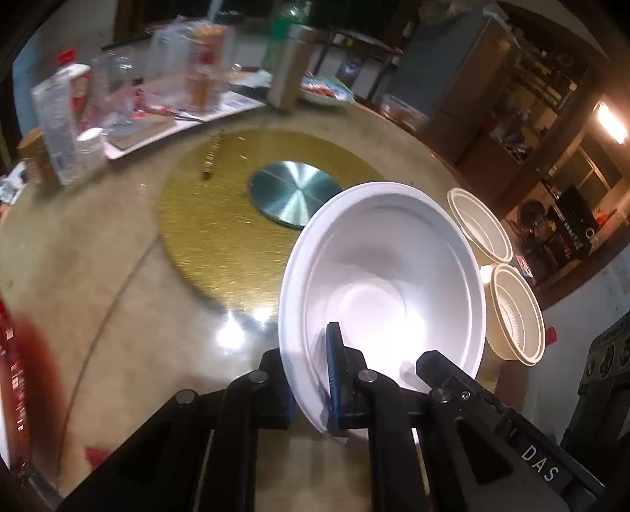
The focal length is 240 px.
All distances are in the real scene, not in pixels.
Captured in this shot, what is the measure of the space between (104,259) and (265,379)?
0.781 feet

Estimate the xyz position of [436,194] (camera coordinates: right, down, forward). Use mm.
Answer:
(265, -154, 452)

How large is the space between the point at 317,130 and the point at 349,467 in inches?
20.91

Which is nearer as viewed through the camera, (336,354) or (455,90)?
(336,354)

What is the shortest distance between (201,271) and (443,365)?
19.6 cm

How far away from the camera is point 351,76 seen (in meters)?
1.050

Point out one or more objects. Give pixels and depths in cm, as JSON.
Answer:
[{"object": "gold glitter disc", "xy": [221, 221], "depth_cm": 23.1}, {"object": "brushed metal hub", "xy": [295, 193], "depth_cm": 27.6}]

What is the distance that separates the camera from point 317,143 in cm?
36.5

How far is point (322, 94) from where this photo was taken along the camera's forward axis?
1.608 ft

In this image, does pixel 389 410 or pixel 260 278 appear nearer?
pixel 389 410

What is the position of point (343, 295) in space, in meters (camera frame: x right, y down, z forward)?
(0.017, 0.016, 0.134)

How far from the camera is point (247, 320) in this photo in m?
0.211

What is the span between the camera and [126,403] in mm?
134

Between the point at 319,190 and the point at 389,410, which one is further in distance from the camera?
the point at 319,190

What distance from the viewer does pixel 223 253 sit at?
21.4cm

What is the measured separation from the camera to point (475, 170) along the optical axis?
1.508 meters

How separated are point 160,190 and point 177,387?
233 millimetres

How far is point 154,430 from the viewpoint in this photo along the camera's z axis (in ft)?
0.157
